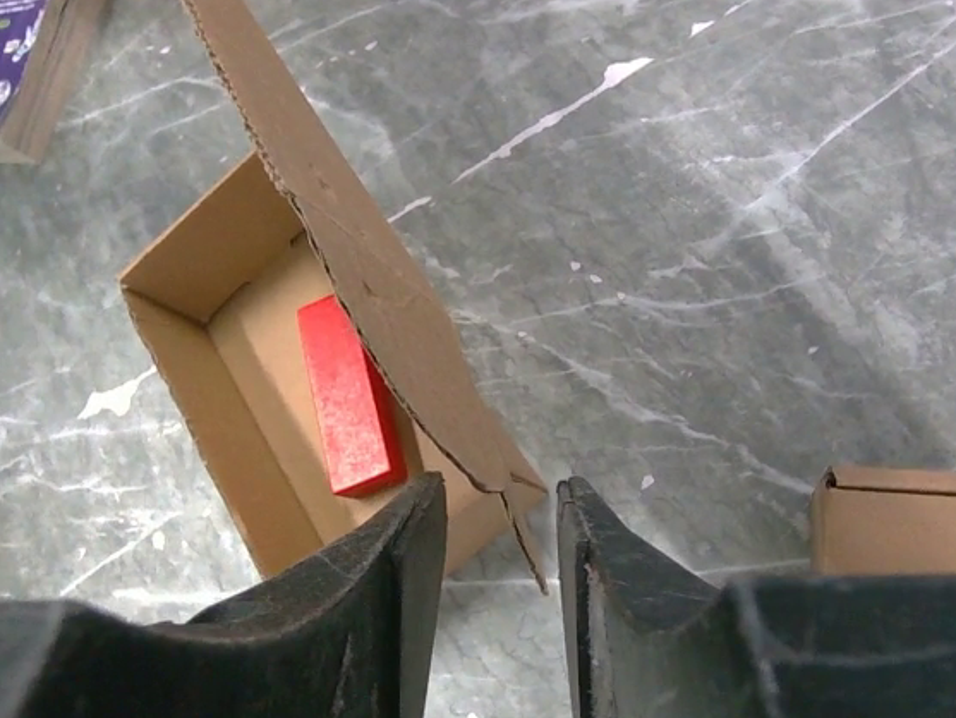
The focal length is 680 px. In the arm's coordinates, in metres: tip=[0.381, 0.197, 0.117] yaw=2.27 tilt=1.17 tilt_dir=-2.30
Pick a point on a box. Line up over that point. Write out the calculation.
Box: at (203, 282)
Spot straight below the gripper: (610, 524)
Error right in the picture ≈ -0.182 m
Error up in the picture ≈ 0.111 m
Picture right, in the arm's axes = (cos(yaw), sin(yaw)) = (cos(2.27), sin(2.27)) = (-0.644, 0.765)
Picture up, in the arm's axes = (-sin(yaw), cos(yaw)) = (-0.765, -0.644)
Move = error right * picture right + error up * picture up = -0.182 * (-0.644, 0.765) + 0.111 * (-0.765, -0.644) = (0.032, -0.211) m
Goal = tip + move = (0.381, 0.197) + (0.032, -0.211) = (0.413, -0.014) m
Length of the move = sqrt(0.032^2 + (-0.211)^2) = 0.213 m
Lined up already (within 0.02 m)? 0.213 >= 0.02, so no
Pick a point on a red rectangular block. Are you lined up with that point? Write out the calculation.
Red rectangular block: at (364, 457)
Spot straight below the gripper: (610, 524)
Error right in the picture ≈ -0.095 m
Error up in the picture ≈ 0.027 m
Picture right, in the arm's axes = (cos(yaw), sin(yaw)) = (cos(2.27), sin(2.27)) = (-0.644, 0.765)
Picture up, in the arm's axes = (-sin(yaw), cos(yaw)) = (-0.765, -0.644)
Move = error right * picture right + error up * picture up = -0.095 * (-0.644, 0.765) + 0.027 * (-0.765, -0.644) = (0.041, -0.090) m
Goal = tip + move = (0.381, 0.197) + (0.041, -0.090) = (0.422, 0.107) m
Length of the move = sqrt(0.041^2 + (-0.090)^2) = 0.099 m
Lined up (within 0.02 m)? 0.099 >= 0.02, so no
